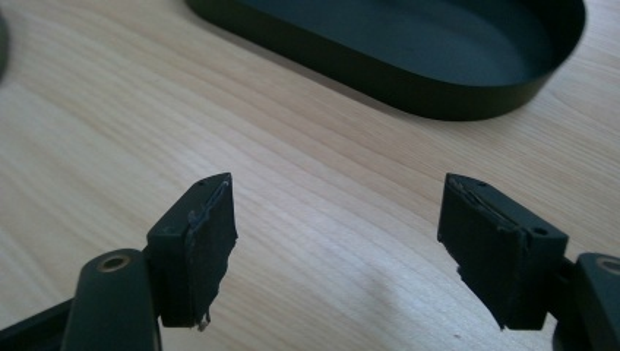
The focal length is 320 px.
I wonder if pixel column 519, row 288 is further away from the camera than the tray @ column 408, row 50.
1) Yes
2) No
2) No
